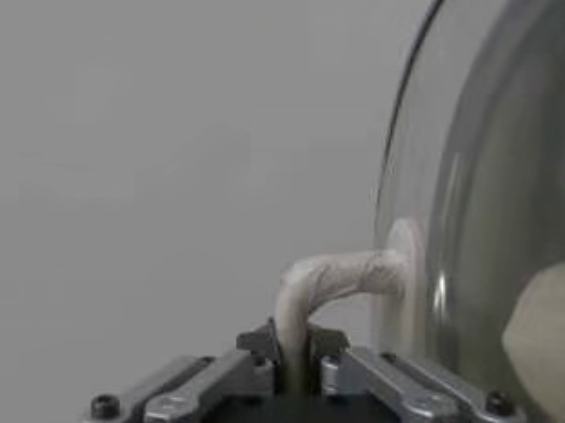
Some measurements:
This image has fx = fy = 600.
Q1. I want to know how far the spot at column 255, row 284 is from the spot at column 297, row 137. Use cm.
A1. 13.5 centimetres.

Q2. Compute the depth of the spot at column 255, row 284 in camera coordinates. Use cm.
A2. 53.3 centimetres.

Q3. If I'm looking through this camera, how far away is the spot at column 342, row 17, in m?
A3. 0.515 metres.

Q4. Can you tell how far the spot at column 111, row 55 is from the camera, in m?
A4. 0.501 metres.

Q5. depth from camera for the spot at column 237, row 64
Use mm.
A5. 511 millimetres.

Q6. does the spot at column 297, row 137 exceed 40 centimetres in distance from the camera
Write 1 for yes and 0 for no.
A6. 1

